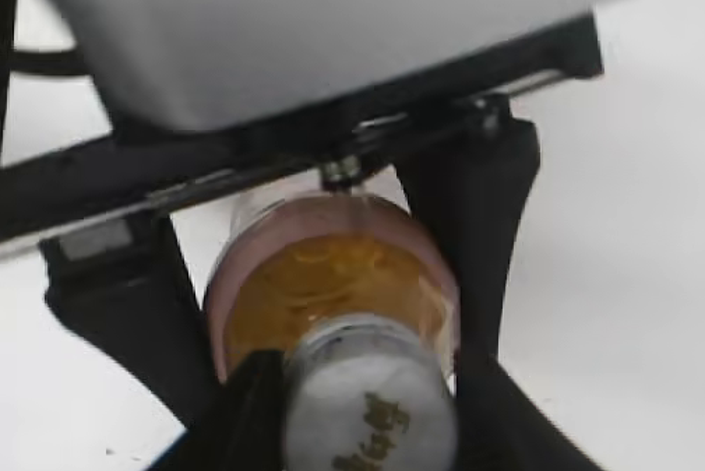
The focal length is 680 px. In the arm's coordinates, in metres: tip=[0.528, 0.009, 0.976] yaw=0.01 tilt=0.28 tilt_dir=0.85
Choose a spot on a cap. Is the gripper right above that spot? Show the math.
Cap: pixel (370, 436)
Spot straight below the gripper: (371, 404)
Offset right in the picture ≈ -0.004 m
Offset up in the picture ≈ 0.003 m
Picture right, in the arm's axes = (cos(yaw), sin(yaw)) = (cos(0.01), sin(0.01)) = (1.000, 0.010)
Picture up, in the arm's axes = (-sin(yaw), cos(yaw)) = (-0.010, 1.000)
Move = offset right · picture right + offset up · picture up = -0.004 · (1.000, 0.010) + 0.003 · (-0.010, 1.000) = (-0.004, 0.003) m
Target = tip + move = (0.528, 0.009) + (-0.004, 0.003) = (0.524, 0.012) m
Length of the move = √((-0.004)² + 0.003²) = 0.005 m
Lined up (within 0.02 m)? 0.005 < 0.02, so yes
